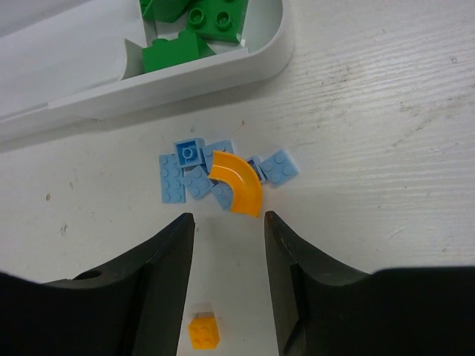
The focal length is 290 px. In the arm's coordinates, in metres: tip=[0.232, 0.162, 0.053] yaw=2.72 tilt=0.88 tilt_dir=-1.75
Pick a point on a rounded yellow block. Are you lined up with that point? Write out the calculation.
Rounded yellow block: at (231, 170)
Going straight down, the gripper lands at: (237, 213)
Error right in the picture ≈ -0.002 m
Error up in the picture ≈ 0.024 m
Picture right, in the arm's axes = (cos(yaw), sin(yaw)) = (cos(2.72), sin(2.72)) = (-0.912, 0.409)
Picture up, in the arm's axes = (-sin(yaw), cos(yaw)) = (-0.409, -0.912)
Move = error right * picture right + error up * picture up = -0.002 * (-0.912, 0.409) + 0.024 * (-0.409, -0.912) = (-0.008, -0.023) m
Target = tip + move = (0.232, 0.162) + (-0.008, -0.023) = (0.224, 0.139) m
Length of the move = sqrt((-0.008)^2 + (-0.023)^2) = 0.024 m
Lined up (within 0.02 m)? 0.024 >= 0.02, so no
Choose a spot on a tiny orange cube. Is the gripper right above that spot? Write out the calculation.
Tiny orange cube: at (203, 331)
Going straight down, the gripper lands at: (237, 213)
Error right in the picture ≈ -0.027 m
Error up in the picture ≈ -0.078 m
Picture right, in the arm's axes = (cos(yaw), sin(yaw)) = (cos(2.72), sin(2.72)) = (-0.912, 0.409)
Picture up, in the arm's axes = (-sin(yaw), cos(yaw)) = (-0.409, -0.912)
Move = error right * picture right + error up * picture up = -0.027 * (-0.912, 0.409) + (-0.078) * (-0.409, -0.912) = (0.057, 0.060) m
Target = tip + move = (0.232, 0.162) + (0.057, 0.060) = (0.289, 0.222) m
Length of the move = sqrt(0.057^2 + 0.060^2) = 0.083 m
Lined up (within 0.02 m)? 0.083 >= 0.02, so no
